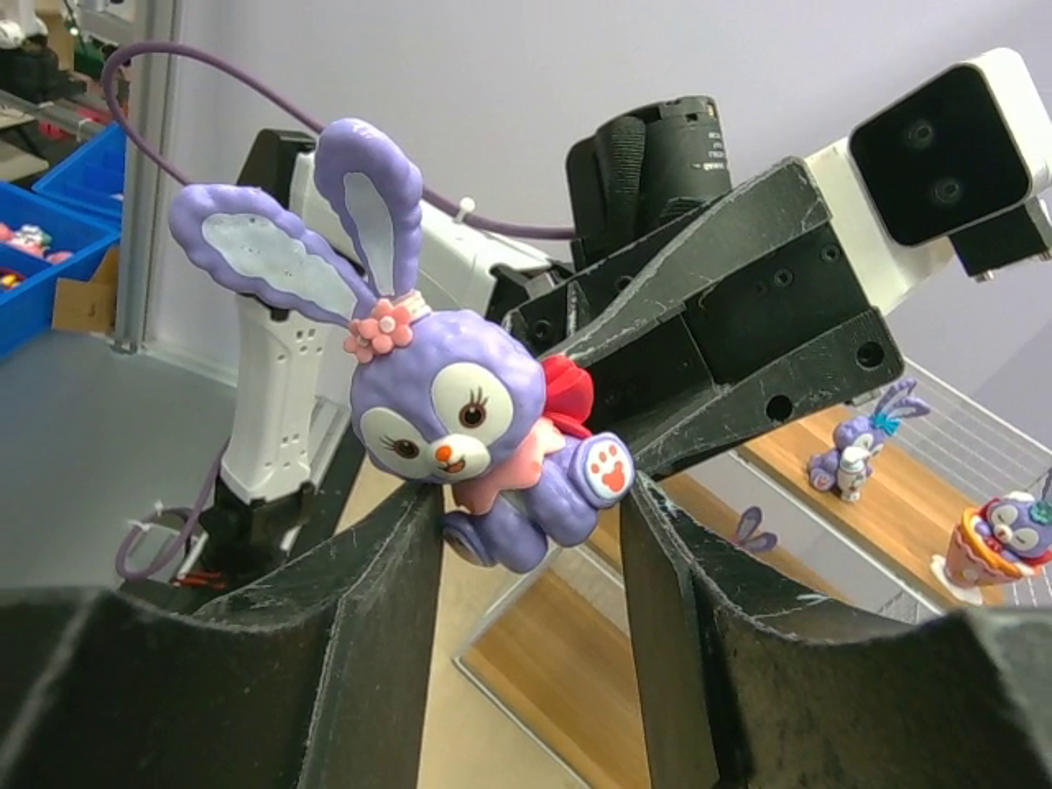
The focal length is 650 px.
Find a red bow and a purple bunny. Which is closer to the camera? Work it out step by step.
Red bow: pixel (567, 385), depth ~ 13.0 cm
Purple bunny: pixel (860, 436), depth ~ 43.3 cm
Depths: 13.0 < 43.3
Closer: red bow
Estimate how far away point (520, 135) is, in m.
0.69
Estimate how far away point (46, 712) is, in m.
0.03
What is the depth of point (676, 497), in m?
0.67
